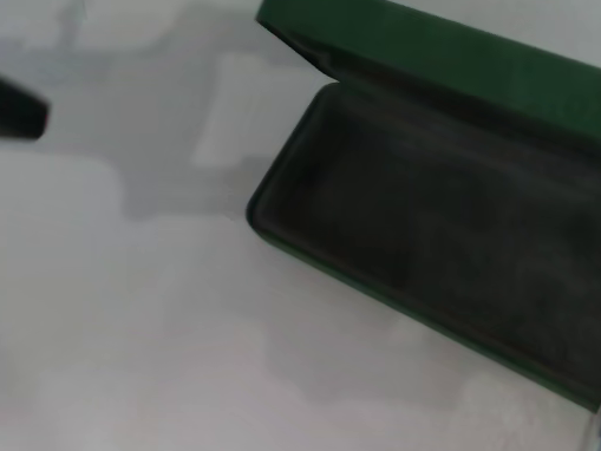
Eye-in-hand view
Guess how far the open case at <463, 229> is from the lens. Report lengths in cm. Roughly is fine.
24
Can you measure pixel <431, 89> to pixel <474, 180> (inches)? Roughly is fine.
2
